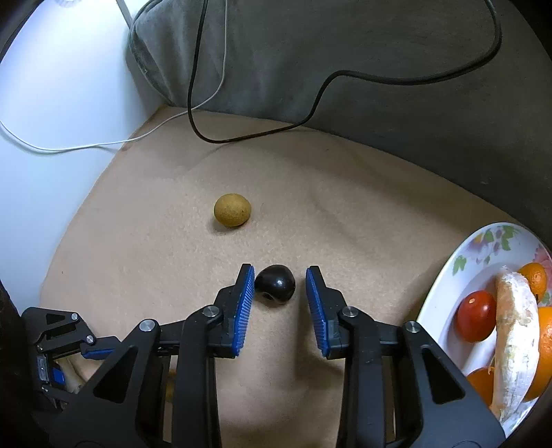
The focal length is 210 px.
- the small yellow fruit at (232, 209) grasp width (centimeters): 3
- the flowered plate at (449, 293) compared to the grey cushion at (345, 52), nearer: flowered plate
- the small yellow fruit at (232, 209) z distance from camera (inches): 6
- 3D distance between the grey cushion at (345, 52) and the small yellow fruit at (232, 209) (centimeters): 14
